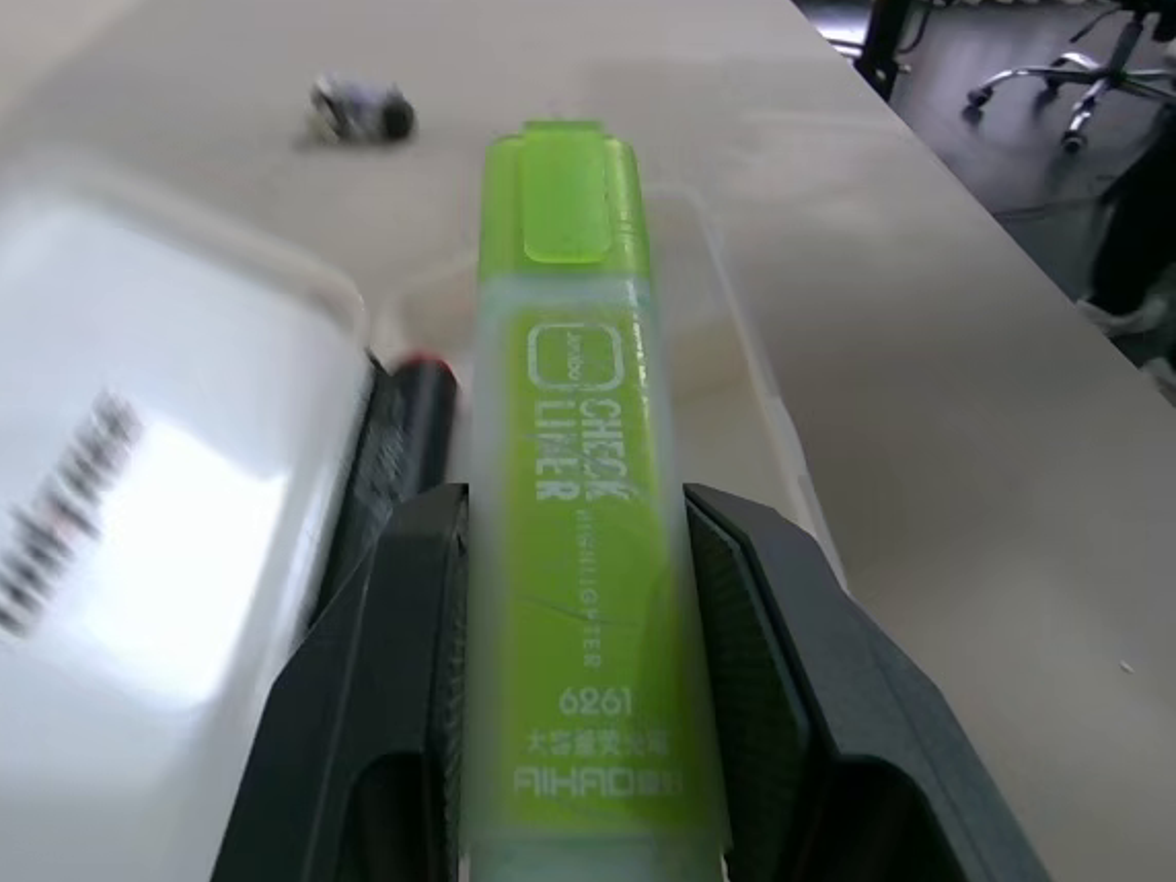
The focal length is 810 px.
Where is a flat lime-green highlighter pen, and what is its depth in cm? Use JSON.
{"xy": [586, 498], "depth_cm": 8.7}
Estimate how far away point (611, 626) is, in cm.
7.9
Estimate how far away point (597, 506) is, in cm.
8.7
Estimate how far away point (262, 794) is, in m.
0.057
